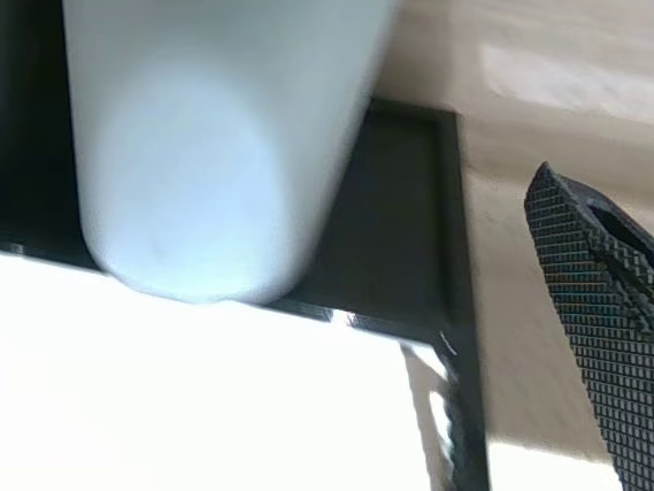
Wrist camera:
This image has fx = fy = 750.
Prompt: What's the z-distance of the box at pixel [148, 449] from the camera? Roughly is fine. Write numbers in words.
Response: One hundred forty-five millimetres

Prompt: Estimate how far the box at pixel [148, 449] lies from the spot at [121, 76] in the physical scene. Roughly is fine. Write numbers in words.
Response: Seventy-four millimetres

Prompt: Please tell me the depth of the spot at [105, 229] as seen from the camera. Roughly is fine. Write numbers in words.
Response: One hundred seventy millimetres

